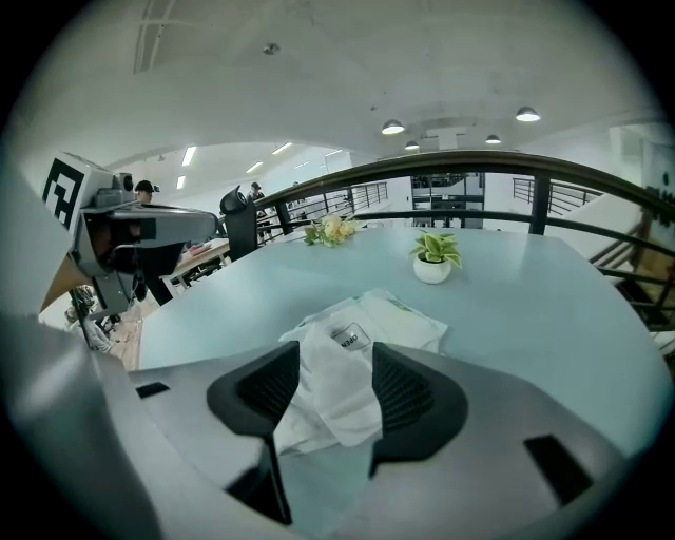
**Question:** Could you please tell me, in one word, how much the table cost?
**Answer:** Unknown

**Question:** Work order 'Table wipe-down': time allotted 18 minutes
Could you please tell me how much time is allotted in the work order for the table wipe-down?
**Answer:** The time allotted is 18 minutes.

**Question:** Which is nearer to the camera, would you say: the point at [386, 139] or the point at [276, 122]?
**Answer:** the point at [276, 122]

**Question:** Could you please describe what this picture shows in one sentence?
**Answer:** A gripper with black jaws is at a pale table holding a soft white sheet and a white packet, with a potted plant and some flowers near a railing in a large indoor space.

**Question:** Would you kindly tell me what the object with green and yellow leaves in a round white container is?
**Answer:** It is a small potted plant.

